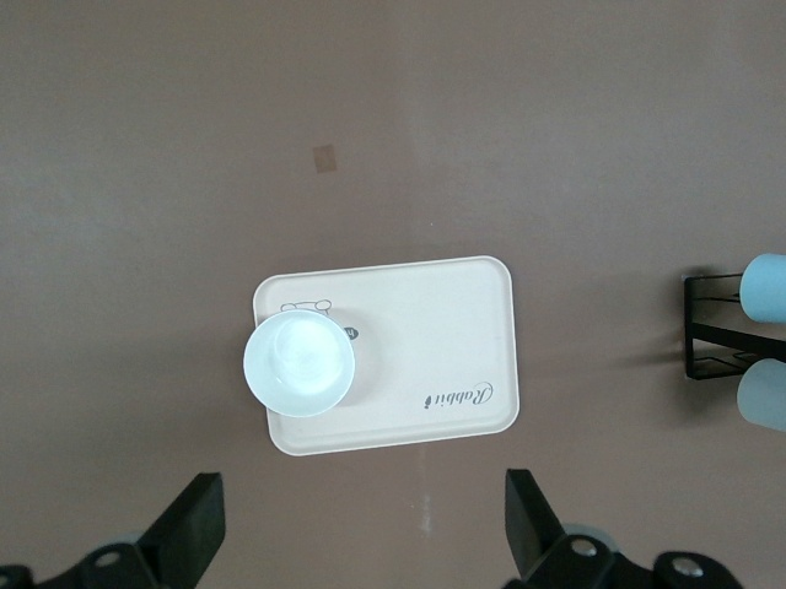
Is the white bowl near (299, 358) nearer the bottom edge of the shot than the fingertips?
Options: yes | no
no
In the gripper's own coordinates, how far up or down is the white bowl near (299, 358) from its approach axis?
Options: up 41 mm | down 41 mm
down 41 mm
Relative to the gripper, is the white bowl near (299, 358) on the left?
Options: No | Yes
Yes
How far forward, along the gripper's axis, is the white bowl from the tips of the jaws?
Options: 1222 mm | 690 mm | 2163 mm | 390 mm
390 mm
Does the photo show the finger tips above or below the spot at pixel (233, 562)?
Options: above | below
above
